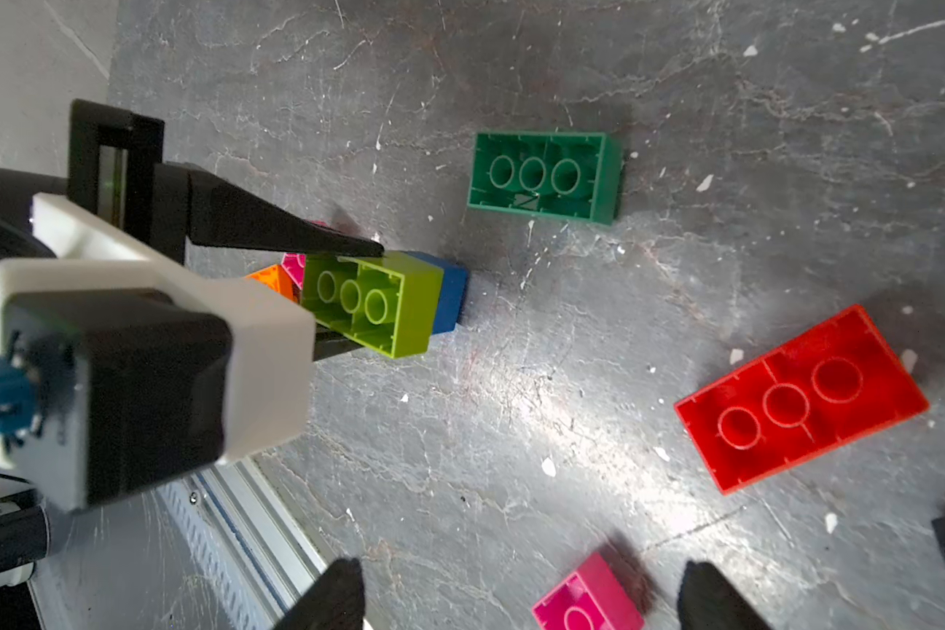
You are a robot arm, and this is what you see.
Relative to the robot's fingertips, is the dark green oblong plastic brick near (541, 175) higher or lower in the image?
Higher.

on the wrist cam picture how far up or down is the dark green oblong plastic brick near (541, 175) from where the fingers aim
Up: 3.8 cm.

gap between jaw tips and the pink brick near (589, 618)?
12.7 cm.

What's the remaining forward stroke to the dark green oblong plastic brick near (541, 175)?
15.4 cm.

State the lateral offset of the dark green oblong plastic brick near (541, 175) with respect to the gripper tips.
Right: 0.4 cm.

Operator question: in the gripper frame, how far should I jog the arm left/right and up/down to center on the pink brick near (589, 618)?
Right: 2.4 cm and down: 10.8 cm.

